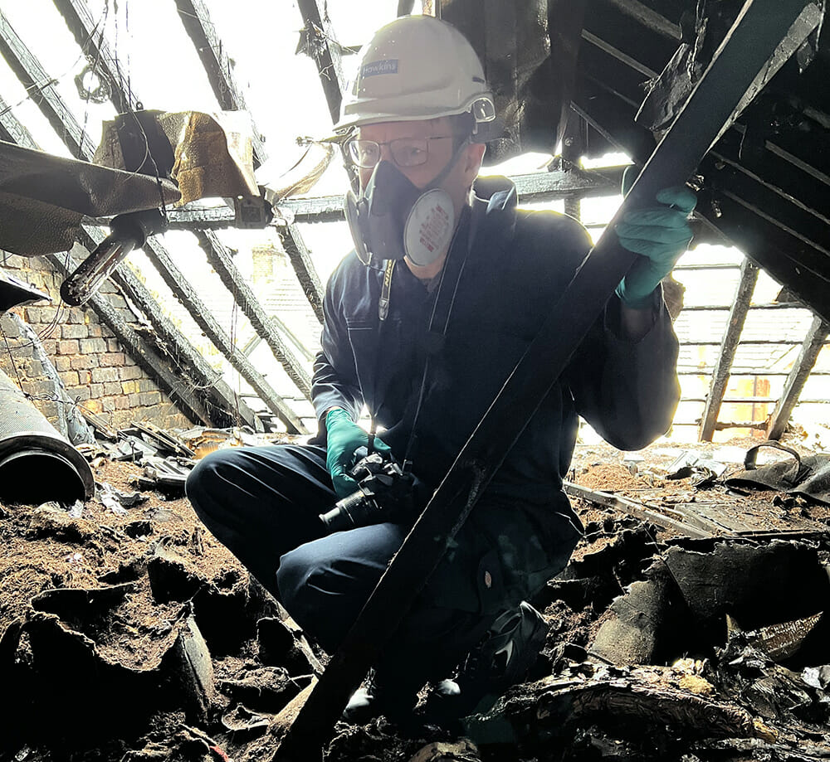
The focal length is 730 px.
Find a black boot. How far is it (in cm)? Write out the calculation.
Position in the image: (491, 666)
Opposite edges: (436, 721), (541, 614)
Size in the image = sqrt((541 - 436)^2 + (721 - 614)^2) = 150 px
Physical size: about 27.2 cm
Depth = focal length * physical size / size in the image = 730 * 27.2 / 150 = 132.4 cm
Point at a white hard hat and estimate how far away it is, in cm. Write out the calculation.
Position in the image: (416, 75)
Opposite edges: (344, 95), (480, 65)
Size in the image = sqrt((480 - 344)^2 + (95 - 65)^2) = 139 px
Physical size: about 28.0 cm
Depth = focal length * physical size / size in the image = 730 * 28.0 / 139 = 147.1 cm
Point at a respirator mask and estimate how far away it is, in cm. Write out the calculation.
Position in the image: (401, 216)
Opposite edges: (351, 233), (451, 200)
Size in the image = sqrt((451 - 351)^2 + (233 - 200)^2) = 105 px
Physical size: about 19.9 cm
Depth = focal length * physical size / size in the image = 730 * 19.9 / 105 = 138.4 cm
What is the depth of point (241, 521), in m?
1.447
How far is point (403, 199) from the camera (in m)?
1.377
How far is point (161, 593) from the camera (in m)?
1.757
